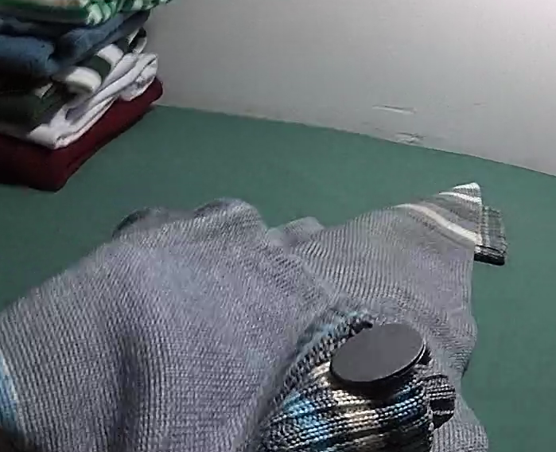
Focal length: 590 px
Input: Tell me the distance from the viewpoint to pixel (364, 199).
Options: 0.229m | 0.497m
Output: 0.497m
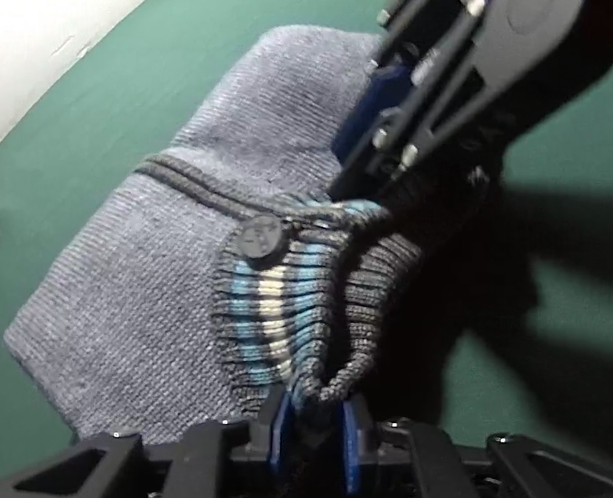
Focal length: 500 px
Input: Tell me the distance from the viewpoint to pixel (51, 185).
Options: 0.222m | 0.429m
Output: 0.429m
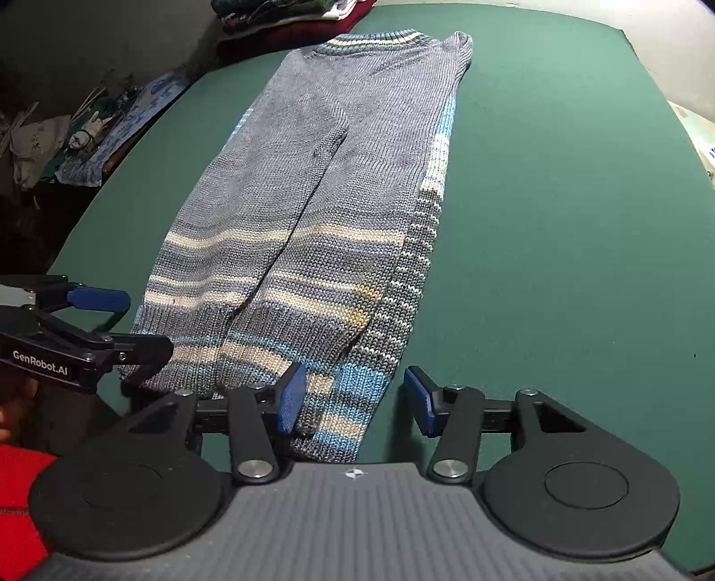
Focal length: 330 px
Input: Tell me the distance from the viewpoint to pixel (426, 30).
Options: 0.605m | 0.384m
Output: 0.384m
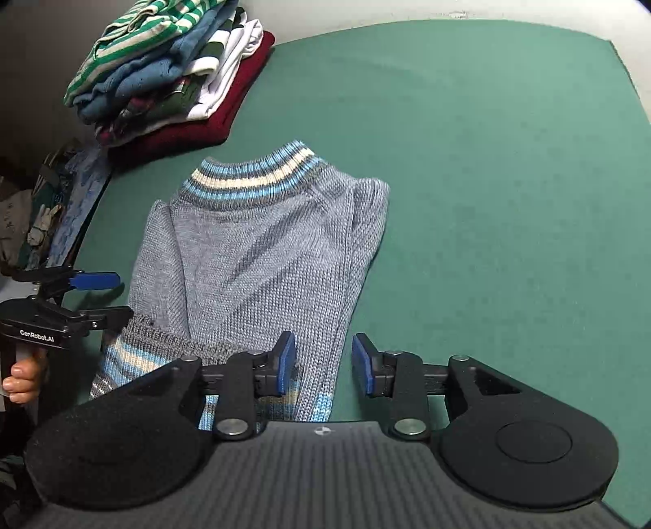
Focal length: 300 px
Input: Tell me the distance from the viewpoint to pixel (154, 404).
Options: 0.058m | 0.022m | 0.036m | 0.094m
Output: 0.058m
